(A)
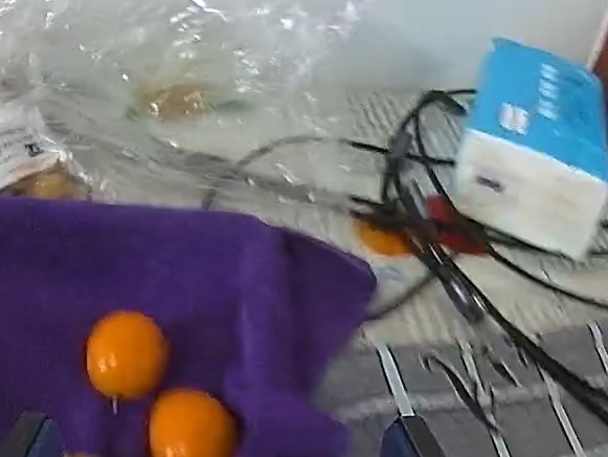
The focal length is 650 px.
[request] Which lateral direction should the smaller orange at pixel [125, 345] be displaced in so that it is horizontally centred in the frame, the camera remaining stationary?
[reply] right
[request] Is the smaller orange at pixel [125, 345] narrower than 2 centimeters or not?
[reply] no
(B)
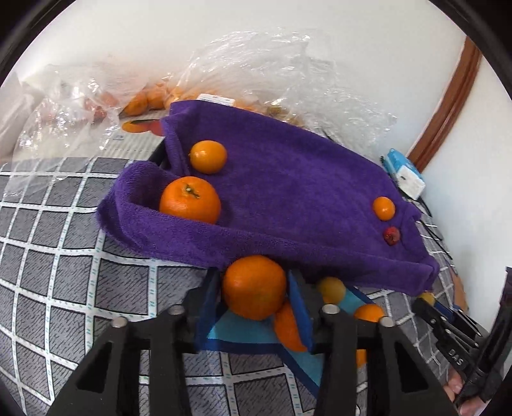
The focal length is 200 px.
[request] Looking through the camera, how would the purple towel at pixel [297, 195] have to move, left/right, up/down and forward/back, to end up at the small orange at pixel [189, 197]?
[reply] left: 8.5 centimeters, down: 1.3 centimeters, back: 8.8 centimeters
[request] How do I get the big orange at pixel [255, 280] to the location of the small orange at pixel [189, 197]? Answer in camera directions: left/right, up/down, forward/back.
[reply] left: 3.9 centimeters, up: 4.6 centimeters, forward: 1.3 centimeters
